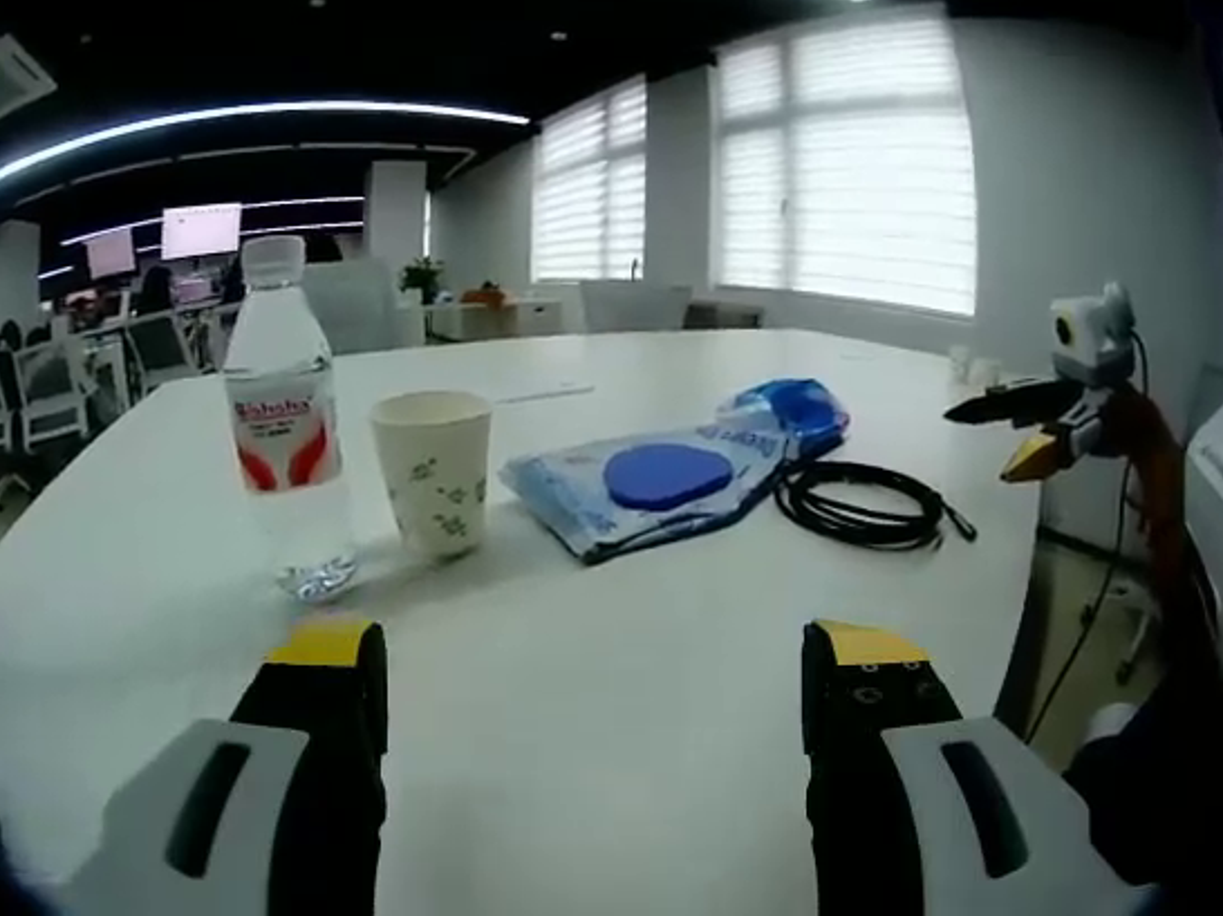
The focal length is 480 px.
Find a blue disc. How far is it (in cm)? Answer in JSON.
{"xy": [661, 478], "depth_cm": 33.8}
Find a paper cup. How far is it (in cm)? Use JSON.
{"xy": [431, 435], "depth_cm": 22.0}
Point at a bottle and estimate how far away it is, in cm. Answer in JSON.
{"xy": [278, 372], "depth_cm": 16.7}
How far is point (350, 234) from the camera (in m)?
5.227
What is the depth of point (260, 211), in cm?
418.3
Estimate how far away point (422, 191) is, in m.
5.465
